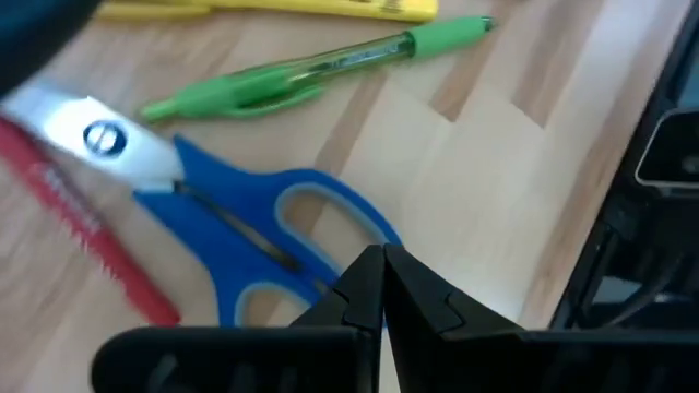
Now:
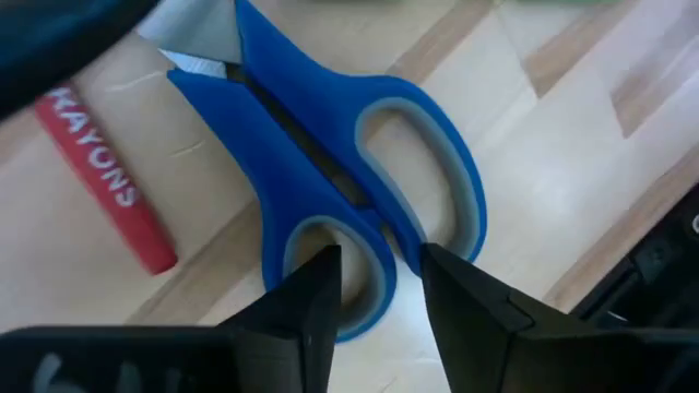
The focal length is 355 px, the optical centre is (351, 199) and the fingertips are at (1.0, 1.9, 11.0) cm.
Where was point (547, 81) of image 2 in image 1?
[454, 108]
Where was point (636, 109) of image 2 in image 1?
[542, 101]
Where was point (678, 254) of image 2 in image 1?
[644, 208]
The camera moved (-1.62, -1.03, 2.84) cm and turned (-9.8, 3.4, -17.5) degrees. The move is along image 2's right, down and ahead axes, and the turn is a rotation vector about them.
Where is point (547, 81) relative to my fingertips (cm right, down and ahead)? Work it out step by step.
Match in image 1: (454, 108)
Lens distortion: small
Without the rotation = (454, 108) rotated by (9.8, -3.4, 17.5) degrees = (469, 77)
Shift in x = 469 - 547 = -78 px
Pixels from centre = 469 - 351 = 118 px
Depth = (focal length * move right - pixels from centre * move ahead) / shift = (355 * (-1.62) - 118 * 2.84) / (-78) = (-575.1 - 335.12) / (-78) = -910.22 / (-78) = 11.7 cm
Right of the camera = (x - centre x) * depth / focal length = (547 - 351) * 11.7 / 355 = 6.5 cm
Down from the camera = (y - centre y) * depth / focal length = (81 - 199) * 11.7 / 355 = -3.9 cm
From the fingertips = (right, down, depth) - fingertips = (6.5, -3.9, 11.7) - (1.0, 1.9, 11.0) = (5.5, -5.8, 0.7) cm
Between the fingers? no
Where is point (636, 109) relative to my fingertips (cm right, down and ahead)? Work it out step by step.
Match in image 1: (542, 101)
Lens distortion: small
Without the rotation = (542, 101) rotated by (9.8, -3.4, 17.5) degrees = (554, 99)
Shift in x = 554 - 636 = -82 px
Pixels from centre = 554 - 351 = 203 px
Depth = (focal length * move right - pixels from centre * move ahead) / shift = (355 * (-1.62) - 203 * 2.84) / (-82) = (-575.1 - 576.52) / (-82) = -1151.62 / (-82) = 14.0 cm
Right of the camera ≈ 11.4 cm
Down from the camera ≈ -3.6 cm
From the fingertips = (right, down, depth) - fingertips = (11.4, -3.6, 14.0) - (1.0, 1.9, 11.0) = (10.4, -5.5, 3.0) cm
Between the fingers? no
